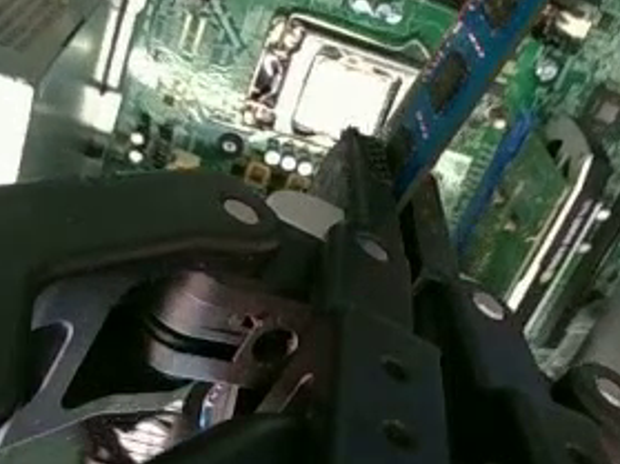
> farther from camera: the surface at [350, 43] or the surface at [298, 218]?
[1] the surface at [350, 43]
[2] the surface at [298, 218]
1
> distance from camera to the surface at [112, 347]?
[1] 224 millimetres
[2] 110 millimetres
2
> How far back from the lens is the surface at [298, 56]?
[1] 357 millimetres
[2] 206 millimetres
1
